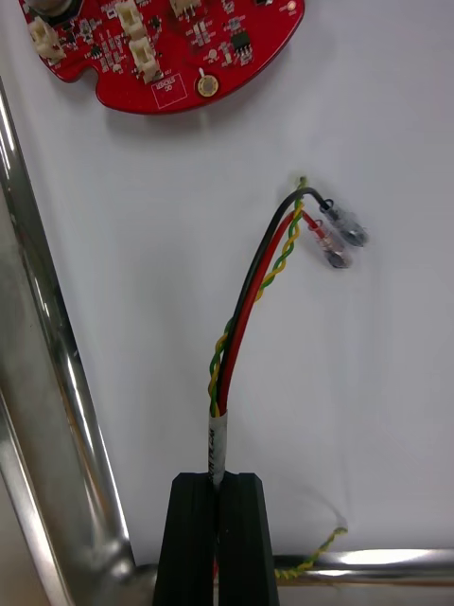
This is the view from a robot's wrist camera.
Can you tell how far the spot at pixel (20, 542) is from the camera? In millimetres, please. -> Approximately 199 millimetres.
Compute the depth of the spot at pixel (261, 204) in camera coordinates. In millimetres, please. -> Approximately 133 millimetres.
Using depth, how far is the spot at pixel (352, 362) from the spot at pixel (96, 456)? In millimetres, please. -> Approximately 120 millimetres.
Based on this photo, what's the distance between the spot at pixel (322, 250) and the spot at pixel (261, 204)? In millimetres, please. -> Approximately 28 millimetres.
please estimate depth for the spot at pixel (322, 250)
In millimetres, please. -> Approximately 137 millimetres.
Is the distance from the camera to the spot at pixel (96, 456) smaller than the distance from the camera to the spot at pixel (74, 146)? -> No.
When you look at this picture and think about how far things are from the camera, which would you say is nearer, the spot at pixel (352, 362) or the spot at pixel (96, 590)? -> The spot at pixel (352, 362).
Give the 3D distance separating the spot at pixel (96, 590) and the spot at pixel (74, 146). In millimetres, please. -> Approximately 193 millimetres.
